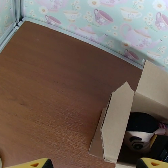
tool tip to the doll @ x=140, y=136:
24 centimetres.
